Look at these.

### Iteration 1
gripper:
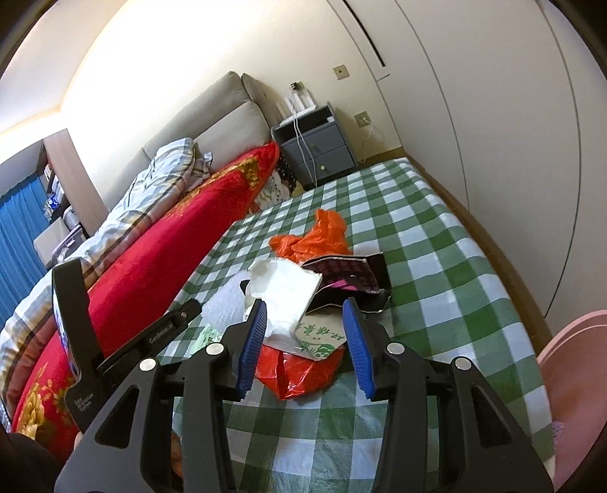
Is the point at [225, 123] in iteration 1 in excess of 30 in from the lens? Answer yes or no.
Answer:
yes

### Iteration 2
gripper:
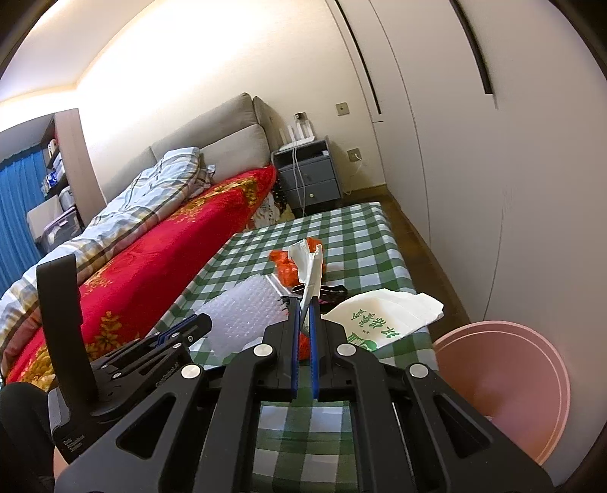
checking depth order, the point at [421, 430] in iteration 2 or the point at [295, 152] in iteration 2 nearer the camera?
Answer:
the point at [421, 430] in iteration 2
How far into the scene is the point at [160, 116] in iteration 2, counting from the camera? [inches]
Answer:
It's roughly 56.9 in from the lens.
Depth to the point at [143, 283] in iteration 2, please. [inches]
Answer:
Its depth is about 16.2 in.
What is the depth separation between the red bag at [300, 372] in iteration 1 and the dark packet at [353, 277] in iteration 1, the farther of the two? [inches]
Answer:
1.6 in behind.
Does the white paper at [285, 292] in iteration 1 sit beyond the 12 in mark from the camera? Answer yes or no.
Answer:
no
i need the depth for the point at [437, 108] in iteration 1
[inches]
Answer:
Somewhere near 20.2 in.
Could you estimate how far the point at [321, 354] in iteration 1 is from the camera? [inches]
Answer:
Its depth is about 5.9 in.
